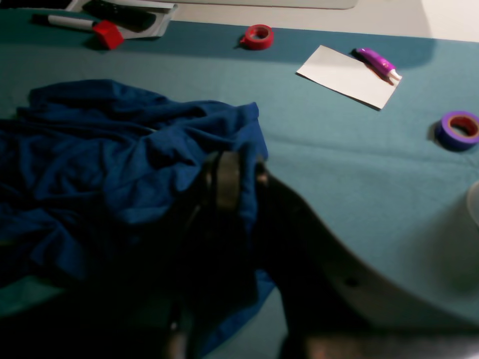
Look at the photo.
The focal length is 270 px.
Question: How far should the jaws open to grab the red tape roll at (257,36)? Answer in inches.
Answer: 2.0

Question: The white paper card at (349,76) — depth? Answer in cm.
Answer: 40.4

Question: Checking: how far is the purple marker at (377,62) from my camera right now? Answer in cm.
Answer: 40.1

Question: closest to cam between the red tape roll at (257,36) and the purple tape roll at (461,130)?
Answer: purple tape roll

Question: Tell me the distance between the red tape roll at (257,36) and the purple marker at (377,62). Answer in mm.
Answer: 194

